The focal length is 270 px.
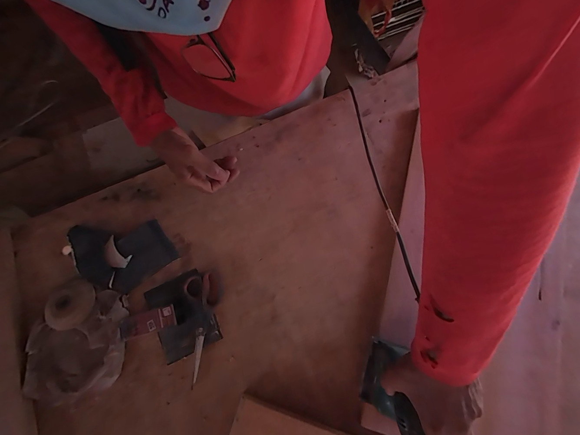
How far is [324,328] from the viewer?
0.498 metres

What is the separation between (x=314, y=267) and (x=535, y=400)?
16.37 inches

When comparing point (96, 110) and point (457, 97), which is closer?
point (457, 97)

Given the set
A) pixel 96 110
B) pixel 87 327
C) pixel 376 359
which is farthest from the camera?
pixel 96 110

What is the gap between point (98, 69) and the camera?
1.237ft

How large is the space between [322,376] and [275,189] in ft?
1.205

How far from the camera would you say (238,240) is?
21.26 inches

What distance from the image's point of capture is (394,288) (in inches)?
19.31

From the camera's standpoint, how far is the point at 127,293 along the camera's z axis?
0.507 metres

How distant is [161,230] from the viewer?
54.2 centimetres

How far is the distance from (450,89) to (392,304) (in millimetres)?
404

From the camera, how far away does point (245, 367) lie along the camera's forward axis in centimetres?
48.1

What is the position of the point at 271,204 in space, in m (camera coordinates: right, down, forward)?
(-0.038, -0.027, 0.557)

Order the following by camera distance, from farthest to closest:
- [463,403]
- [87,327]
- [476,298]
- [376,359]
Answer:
[87,327]
[376,359]
[463,403]
[476,298]

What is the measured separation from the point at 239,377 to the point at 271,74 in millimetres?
494

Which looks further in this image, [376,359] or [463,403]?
[376,359]

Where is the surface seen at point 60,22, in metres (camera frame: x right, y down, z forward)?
(-0.297, -0.253, 0.346)

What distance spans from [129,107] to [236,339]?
1.393ft

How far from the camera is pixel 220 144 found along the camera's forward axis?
0.589 meters

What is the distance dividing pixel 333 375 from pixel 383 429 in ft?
0.346

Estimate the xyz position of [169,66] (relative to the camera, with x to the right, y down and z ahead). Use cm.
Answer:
(-21.1, -26.3, 46.5)

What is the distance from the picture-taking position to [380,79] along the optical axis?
61.8 cm

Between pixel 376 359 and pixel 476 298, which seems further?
pixel 376 359
